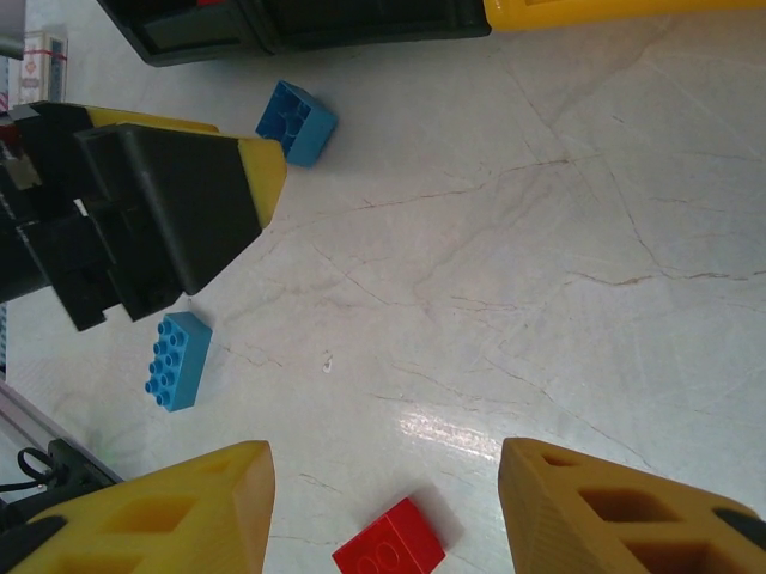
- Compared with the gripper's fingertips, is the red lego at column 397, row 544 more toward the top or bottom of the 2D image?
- The red lego at column 397, row 544 is nearer the bottom of the 2D image than the gripper's fingertips.
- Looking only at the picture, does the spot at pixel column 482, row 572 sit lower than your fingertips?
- Yes.
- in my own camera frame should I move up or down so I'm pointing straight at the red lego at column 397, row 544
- Go down to aim at the red lego at column 397, row 544.
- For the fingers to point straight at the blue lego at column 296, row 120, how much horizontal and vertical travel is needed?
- Shift it 4.6 centimeters to the left and 4.2 centimeters up.
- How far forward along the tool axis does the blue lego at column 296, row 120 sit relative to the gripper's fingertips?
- Around 20.0 centimeters to go.
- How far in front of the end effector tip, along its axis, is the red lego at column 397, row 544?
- Still 7.5 centimeters.
